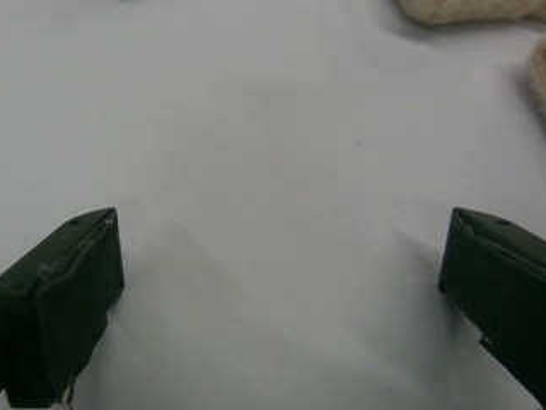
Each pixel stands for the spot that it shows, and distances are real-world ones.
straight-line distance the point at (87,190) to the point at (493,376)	12.5 centimeters
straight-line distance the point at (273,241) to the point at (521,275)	6.0 centimeters
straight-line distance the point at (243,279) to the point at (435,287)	5.4 centimeters
